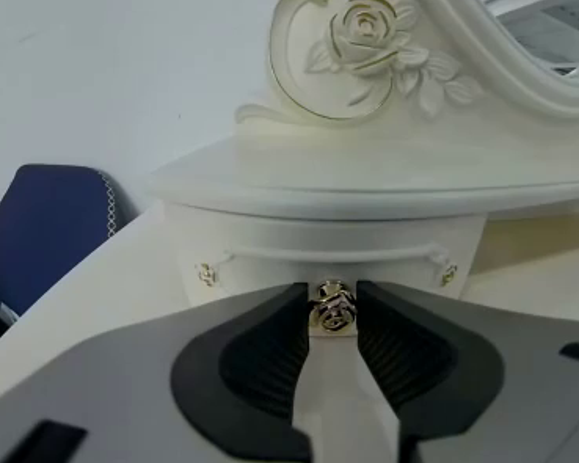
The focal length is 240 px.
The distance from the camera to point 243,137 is 21.4 centimeters.
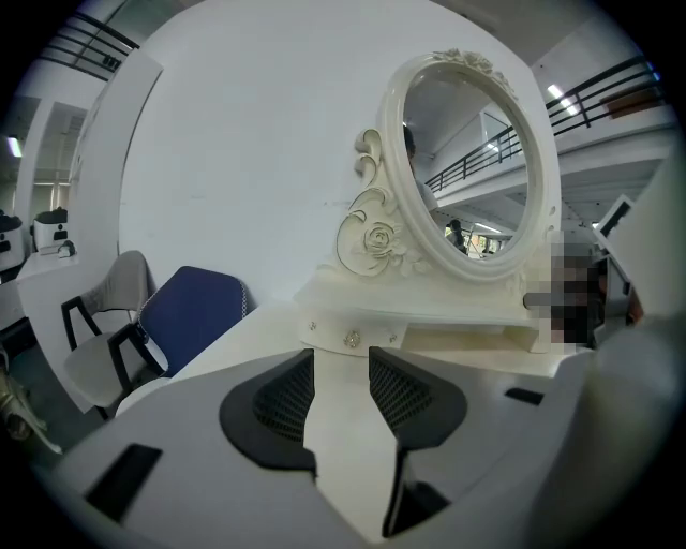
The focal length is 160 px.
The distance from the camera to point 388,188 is 29.3 centimeters.
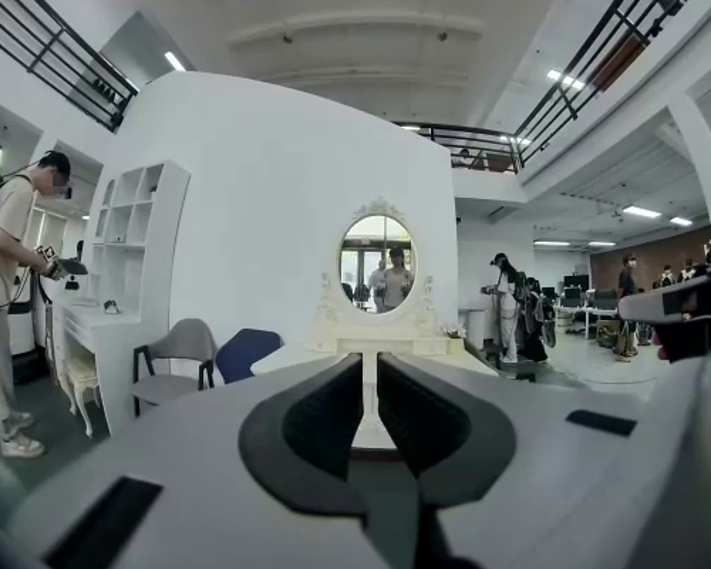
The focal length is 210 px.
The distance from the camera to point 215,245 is 133.5 centimeters.
